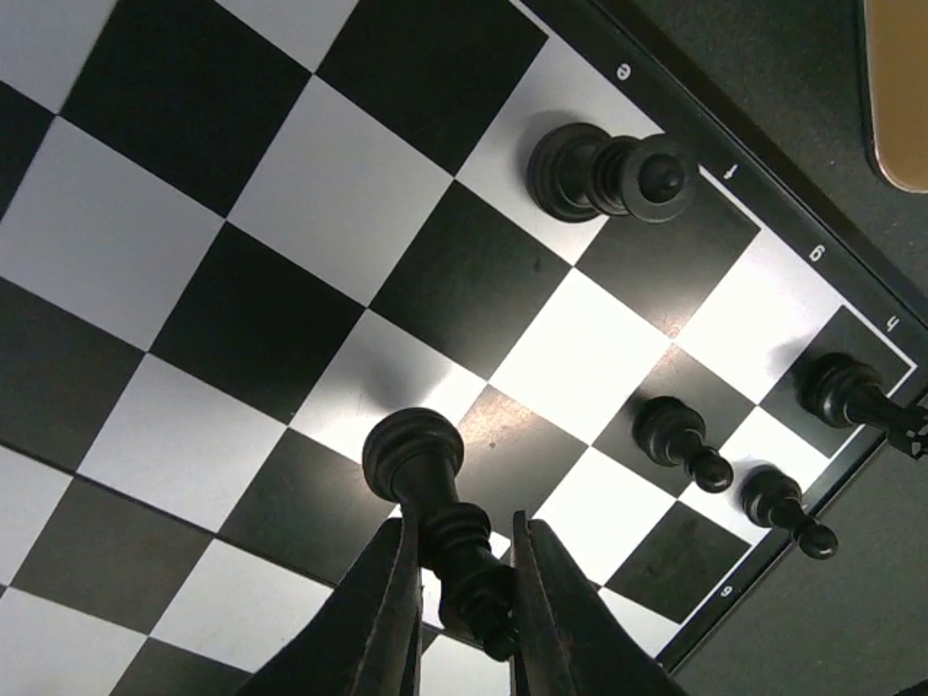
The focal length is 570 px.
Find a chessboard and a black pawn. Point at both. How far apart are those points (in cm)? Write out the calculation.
Chessboard: pixel (279, 239), depth ≈ 11.0 cm
Black pawn: pixel (669, 431), depth ≈ 13.3 cm
Offset in the image plane ≈ 9.3 cm
Depth offset = 13.3 − 11.0 = 2.3 cm
Straight-line distance = √(offset in the image plane² + depth offset²) = √(9.3² + 2.3²) = 9.6 cm
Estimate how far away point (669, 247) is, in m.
0.12
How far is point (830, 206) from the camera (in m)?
0.13
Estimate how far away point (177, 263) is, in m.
0.11
